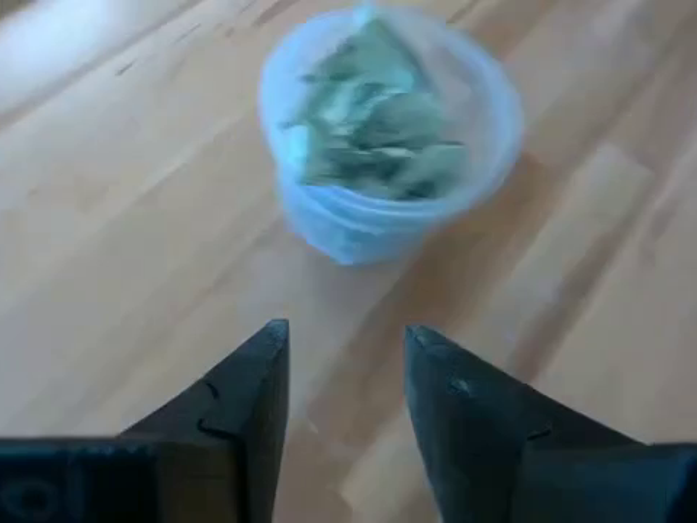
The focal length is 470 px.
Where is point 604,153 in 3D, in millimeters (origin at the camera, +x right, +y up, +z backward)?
(171, 73, -330)

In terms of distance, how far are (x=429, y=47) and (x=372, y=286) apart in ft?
0.401

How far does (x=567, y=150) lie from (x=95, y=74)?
311 mm

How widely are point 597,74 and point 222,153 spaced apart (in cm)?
28.0

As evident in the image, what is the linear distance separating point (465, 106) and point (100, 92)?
0.218 metres

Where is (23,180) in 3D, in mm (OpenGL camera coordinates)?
(-182, 45, -248)

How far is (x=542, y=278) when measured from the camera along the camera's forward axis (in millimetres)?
282

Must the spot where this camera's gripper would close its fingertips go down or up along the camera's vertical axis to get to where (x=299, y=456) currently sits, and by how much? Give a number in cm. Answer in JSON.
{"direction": "down", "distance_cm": 7.2}

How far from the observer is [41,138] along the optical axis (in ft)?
0.854

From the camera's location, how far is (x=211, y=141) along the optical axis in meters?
0.280

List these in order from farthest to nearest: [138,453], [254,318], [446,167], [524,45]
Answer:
1. [524,45]
2. [254,318]
3. [446,167]
4. [138,453]

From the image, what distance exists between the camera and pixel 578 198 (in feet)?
1.018

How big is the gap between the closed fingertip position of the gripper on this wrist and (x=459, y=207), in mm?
99

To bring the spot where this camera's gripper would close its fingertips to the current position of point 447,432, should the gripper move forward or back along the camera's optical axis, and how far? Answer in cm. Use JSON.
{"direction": "back", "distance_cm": 2.9}

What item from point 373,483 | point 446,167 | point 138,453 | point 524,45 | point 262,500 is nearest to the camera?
point 138,453

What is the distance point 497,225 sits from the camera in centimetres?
29.1

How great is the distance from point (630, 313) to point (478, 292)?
9.1cm

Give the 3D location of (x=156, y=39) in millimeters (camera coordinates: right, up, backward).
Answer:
(-128, 148, -303)

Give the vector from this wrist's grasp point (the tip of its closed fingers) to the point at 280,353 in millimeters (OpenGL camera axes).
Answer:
(-14, 3, 21)

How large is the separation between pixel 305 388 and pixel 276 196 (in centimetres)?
11.1

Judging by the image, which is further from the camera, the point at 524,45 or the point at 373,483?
the point at 524,45

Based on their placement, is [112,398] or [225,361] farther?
[112,398]

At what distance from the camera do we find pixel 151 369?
0.730ft

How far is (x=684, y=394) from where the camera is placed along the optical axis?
0.269 m

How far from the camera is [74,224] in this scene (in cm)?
24.4

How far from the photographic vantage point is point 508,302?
0.272 metres

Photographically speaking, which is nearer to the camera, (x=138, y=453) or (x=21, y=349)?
(x=138, y=453)
